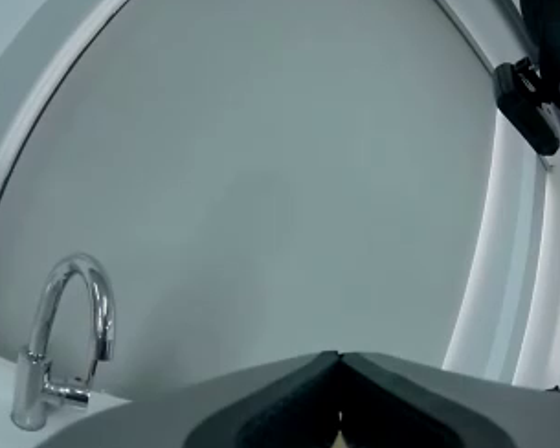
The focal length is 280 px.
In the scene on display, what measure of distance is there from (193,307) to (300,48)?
2.407 ft

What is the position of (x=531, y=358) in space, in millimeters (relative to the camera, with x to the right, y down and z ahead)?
(1735, 996, 1342)

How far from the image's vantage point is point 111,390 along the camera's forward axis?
0.534 meters

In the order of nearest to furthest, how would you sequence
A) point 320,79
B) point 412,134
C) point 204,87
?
1. point 204,87
2. point 320,79
3. point 412,134

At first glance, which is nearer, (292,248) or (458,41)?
(292,248)

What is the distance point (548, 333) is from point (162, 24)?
2614 mm

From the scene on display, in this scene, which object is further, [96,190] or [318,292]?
[318,292]

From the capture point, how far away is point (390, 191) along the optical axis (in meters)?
0.860

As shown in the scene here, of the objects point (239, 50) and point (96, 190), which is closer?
point (96, 190)

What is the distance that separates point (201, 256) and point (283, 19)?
67.8 centimetres

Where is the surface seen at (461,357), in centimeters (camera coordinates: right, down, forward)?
(77.6, 60.3, 97.9)

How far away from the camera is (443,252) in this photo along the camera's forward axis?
992mm

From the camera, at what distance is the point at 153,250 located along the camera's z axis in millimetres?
587

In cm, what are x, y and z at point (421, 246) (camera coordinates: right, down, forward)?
(51.7, 8.7, 92.8)

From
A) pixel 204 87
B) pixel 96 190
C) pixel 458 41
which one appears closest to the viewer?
pixel 96 190

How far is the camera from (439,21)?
101.0 centimetres

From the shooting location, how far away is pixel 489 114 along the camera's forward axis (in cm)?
118.8

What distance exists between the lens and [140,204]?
1.893 feet

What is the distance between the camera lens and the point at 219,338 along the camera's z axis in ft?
2.109

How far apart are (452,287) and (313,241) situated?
739mm

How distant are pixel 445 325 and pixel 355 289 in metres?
0.570

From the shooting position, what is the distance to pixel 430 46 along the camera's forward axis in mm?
969

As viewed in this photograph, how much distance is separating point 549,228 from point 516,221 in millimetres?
1130
